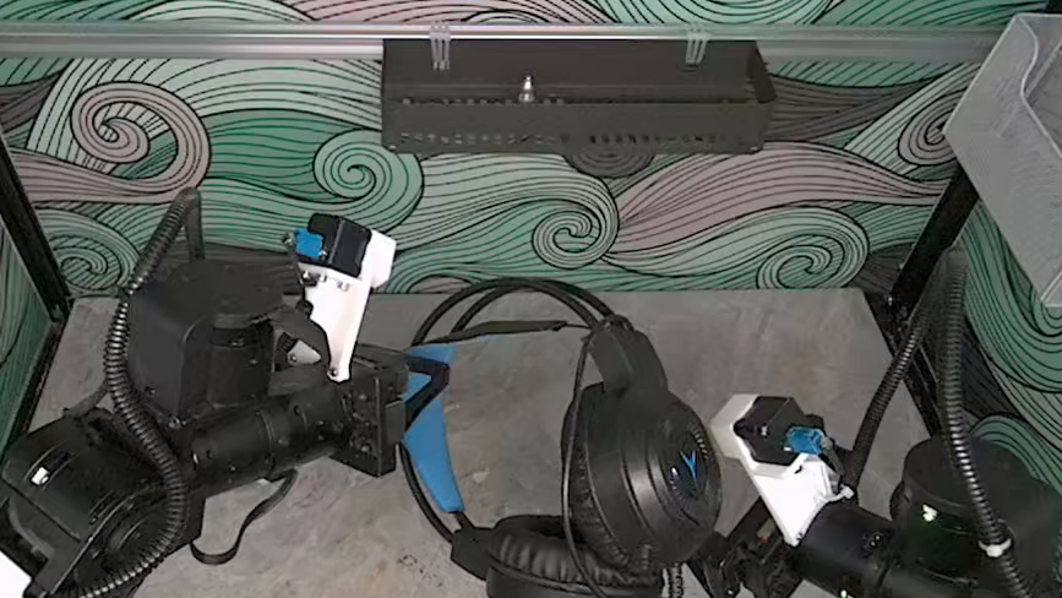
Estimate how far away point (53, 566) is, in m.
0.390
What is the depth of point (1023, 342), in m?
1.052
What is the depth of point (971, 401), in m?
1.147
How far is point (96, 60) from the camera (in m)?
1.024
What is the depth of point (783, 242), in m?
1.237
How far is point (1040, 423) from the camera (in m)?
1.021
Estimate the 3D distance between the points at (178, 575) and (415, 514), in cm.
26.9
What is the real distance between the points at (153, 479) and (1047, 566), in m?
0.451
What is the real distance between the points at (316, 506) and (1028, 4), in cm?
96.2
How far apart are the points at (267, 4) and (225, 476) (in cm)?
67.7
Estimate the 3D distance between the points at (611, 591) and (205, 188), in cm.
87.3
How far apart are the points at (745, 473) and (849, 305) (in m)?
0.845
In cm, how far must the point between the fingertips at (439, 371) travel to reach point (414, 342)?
3.6
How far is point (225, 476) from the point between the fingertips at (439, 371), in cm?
18.4
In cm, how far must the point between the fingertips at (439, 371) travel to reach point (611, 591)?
20.4
